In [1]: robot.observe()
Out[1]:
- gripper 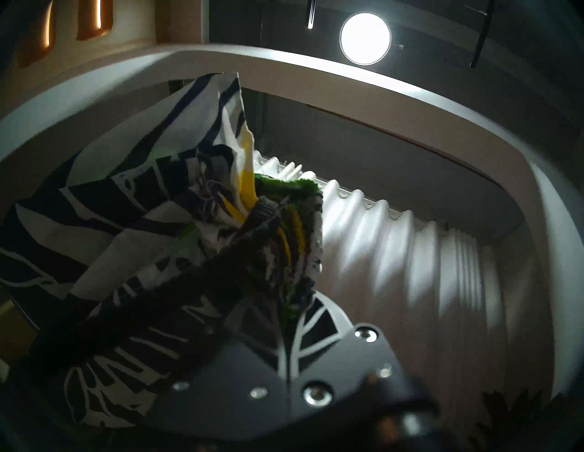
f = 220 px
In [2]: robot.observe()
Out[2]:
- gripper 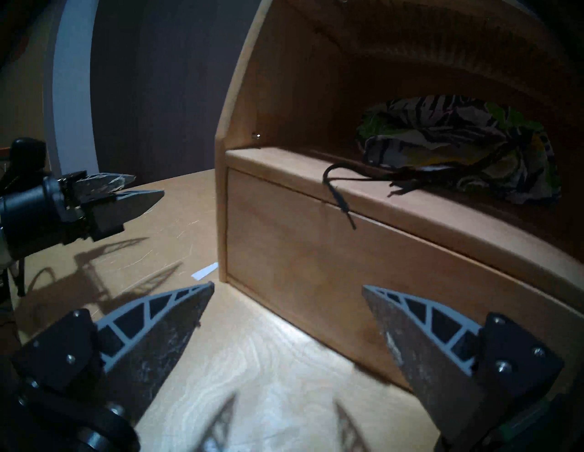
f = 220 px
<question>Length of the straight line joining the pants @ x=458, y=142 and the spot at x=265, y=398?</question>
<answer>~32 centimetres</answer>
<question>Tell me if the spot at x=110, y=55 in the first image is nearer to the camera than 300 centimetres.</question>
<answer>yes</answer>
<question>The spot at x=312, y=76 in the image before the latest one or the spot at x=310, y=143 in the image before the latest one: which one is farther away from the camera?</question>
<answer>the spot at x=310, y=143 in the image before the latest one</answer>
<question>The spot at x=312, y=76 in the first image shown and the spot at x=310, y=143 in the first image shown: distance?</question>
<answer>~286 centimetres</answer>
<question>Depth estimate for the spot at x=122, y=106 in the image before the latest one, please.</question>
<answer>~188 centimetres</answer>
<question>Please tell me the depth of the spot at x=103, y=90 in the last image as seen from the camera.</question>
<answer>~147 centimetres</answer>
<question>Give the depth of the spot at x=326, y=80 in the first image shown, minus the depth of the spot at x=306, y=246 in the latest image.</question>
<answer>98 centimetres</answer>
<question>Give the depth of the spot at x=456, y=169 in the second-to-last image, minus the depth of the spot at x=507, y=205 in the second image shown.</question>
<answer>286 centimetres</answer>
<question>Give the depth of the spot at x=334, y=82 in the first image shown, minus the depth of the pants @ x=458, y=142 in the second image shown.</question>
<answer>95 centimetres</answer>
